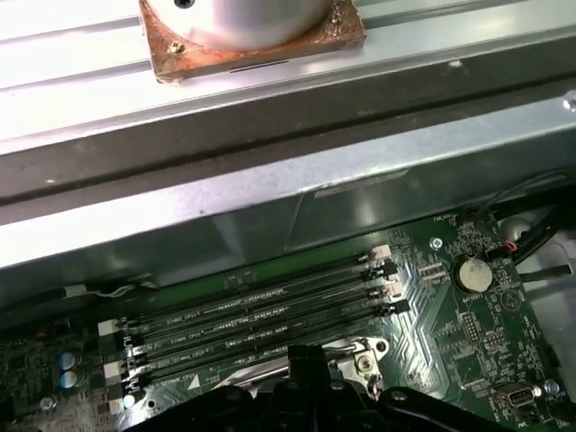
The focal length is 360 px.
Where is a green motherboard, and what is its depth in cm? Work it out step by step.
Position in the image: (101, 369)
Edges: (48, 323), (537, 322)
Size in the image = √((537 − 48)² + (323 − 322)²) = 489 px
True size ≈ 27.7 cm
Depth = focal length × true size ÷ size in the image = 360 × 27.7 ÷ 489 = 20.4 cm
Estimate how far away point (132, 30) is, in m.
0.262
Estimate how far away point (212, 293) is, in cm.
19.9
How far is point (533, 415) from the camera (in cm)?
19.3
